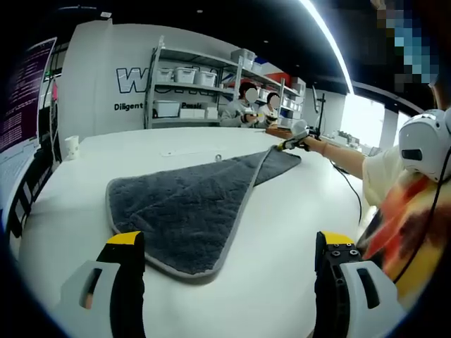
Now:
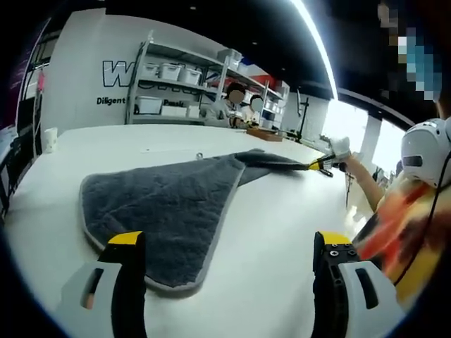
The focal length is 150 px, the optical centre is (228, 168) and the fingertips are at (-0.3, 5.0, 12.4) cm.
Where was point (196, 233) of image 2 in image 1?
[215, 228]
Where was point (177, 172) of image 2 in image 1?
[197, 174]
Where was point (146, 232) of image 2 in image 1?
[170, 230]
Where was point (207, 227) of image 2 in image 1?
[225, 223]
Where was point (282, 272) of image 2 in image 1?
[293, 266]
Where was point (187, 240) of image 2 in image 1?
[206, 235]
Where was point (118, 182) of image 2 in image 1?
[142, 184]
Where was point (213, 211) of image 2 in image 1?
[231, 209]
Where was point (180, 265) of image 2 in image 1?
[199, 257]
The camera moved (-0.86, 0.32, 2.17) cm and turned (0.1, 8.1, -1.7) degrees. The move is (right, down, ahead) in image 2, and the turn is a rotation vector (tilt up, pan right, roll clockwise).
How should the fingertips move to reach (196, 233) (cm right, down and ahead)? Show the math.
Match in image 1: (215, 228)
Lens distortion: small
Without the rotation = (215, 228) rotated by (-0.1, -8.1, 1.7) degrees = (191, 229)
Shift in x = 191 - 196 = -5 px, too small to triangulate
Depth by eye ~ 18.9 cm
Right of the camera ~ -4.3 cm
Down from the camera ~ 8.9 cm
Offset = (right, down, depth) - fingertips = (-4.3, 8.9, 18.9) - (-0.3, 5.0, 12.4) = (-4.0, 3.9, 6.5) cm
Would closing now pinch that exact spot? no
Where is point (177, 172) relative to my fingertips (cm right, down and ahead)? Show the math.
Match in image 1: (197, 174)
Lens distortion: small
Without the rotation = (197, 174) rotated by (-0.1, -8.1, 1.7) degrees = (174, 173)
Shift in x = 174 - 177 = -3 px, too small to triangulate
Depth by eye ~ 34.2 cm
Right of the camera ~ -12.2 cm
Down from the camera ~ 1.0 cm
Offset = (right, down, depth) - fingertips = (-12.2, 1.0, 34.2) - (-0.3, 5.0, 12.4) = (-11.9, -4.0, 21.8) cm
Would closing now pinch that exact spot? no
